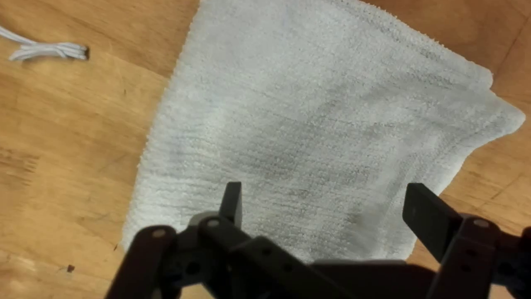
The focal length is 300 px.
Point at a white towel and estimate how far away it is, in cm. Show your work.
Location: (323, 108)
Edges: (155, 117), (487, 142)
Apparent size = sqrt((487 - 155)^2 + (142 - 117)^2) = 333 px
True size ≈ 20.7 cm
Distance from the camera = focal length * true size / apparent size = 300 * 20.7 / 333 = 18.6 cm
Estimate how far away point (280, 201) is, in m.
0.21
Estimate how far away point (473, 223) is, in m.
0.12
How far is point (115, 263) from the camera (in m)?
0.22
